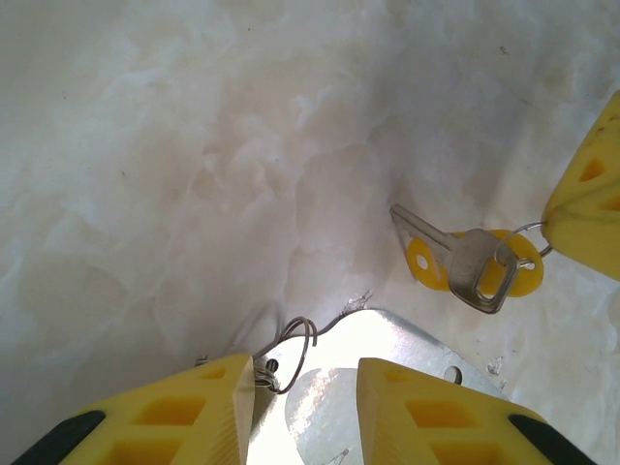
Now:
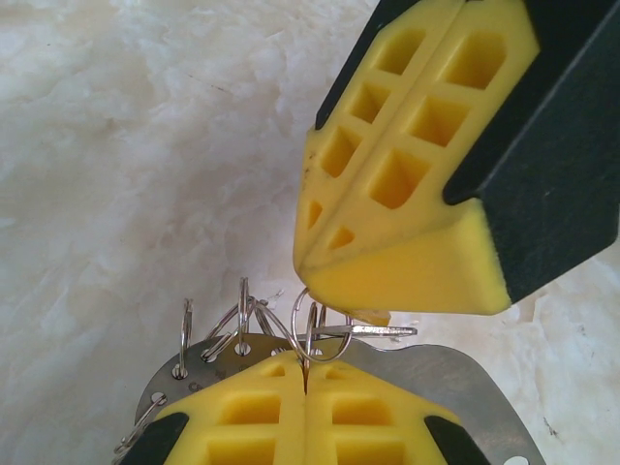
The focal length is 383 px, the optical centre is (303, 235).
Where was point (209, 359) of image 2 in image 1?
moved
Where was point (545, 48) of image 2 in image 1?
moved
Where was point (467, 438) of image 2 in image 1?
on the gripper
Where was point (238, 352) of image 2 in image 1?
moved
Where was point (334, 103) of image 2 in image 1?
moved
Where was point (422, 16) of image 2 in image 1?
out of view
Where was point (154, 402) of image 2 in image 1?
moved
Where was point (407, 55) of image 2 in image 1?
out of view
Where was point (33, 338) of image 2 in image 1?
out of view
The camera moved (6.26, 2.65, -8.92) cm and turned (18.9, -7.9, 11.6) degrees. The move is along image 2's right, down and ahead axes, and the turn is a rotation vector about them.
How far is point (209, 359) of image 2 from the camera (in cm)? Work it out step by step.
In image 1: it moved, so can't triangulate
Depth by eye ~ 10.5 cm
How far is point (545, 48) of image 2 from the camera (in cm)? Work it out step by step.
In image 1: it moved, so can't triangulate
Depth by eye ~ 5.4 cm
